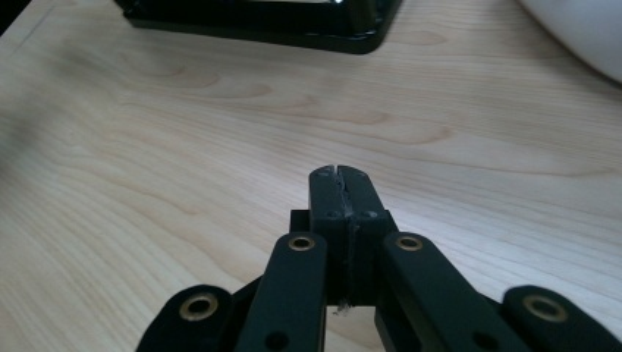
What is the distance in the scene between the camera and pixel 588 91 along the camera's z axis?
0.144 m

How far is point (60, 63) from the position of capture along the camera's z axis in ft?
1.112

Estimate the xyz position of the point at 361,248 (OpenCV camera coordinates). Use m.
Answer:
(0.013, 0.018, 0.082)

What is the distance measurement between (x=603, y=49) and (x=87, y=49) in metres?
0.417

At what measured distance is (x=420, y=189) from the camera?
15.3 cm

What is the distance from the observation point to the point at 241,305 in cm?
6.5

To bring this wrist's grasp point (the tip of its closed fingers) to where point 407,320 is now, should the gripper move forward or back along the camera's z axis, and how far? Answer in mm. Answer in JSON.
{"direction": "back", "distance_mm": 44}

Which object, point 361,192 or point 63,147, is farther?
point 63,147

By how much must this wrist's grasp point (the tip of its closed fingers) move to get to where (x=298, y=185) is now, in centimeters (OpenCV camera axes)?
(-1.5, -0.3, 6.5)

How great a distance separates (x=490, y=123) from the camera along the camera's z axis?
0.504ft

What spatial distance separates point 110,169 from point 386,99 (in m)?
0.208

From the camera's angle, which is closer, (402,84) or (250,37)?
(402,84)

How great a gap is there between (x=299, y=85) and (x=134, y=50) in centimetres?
19.2

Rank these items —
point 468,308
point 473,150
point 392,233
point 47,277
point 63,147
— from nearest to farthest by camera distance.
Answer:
1. point 468,308
2. point 392,233
3. point 473,150
4. point 47,277
5. point 63,147

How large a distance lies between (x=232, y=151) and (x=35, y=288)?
169 mm

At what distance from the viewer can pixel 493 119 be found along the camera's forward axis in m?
0.154

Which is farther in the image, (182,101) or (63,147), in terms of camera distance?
(63,147)

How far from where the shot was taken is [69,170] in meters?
0.258

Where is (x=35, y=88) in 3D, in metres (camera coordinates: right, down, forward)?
(-0.292, -0.094, 0.337)

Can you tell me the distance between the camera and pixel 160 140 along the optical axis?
9.19 inches

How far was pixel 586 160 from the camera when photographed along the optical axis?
0.134m

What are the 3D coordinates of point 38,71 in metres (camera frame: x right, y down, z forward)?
(-0.301, -0.117, 0.352)

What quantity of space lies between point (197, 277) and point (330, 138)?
0.108 m

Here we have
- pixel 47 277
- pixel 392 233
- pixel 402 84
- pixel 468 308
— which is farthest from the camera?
pixel 47 277

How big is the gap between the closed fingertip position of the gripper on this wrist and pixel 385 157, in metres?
0.064

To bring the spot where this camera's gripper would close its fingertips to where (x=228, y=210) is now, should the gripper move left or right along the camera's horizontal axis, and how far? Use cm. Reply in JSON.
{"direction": "left", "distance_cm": 5.7}

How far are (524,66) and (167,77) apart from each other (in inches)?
9.77
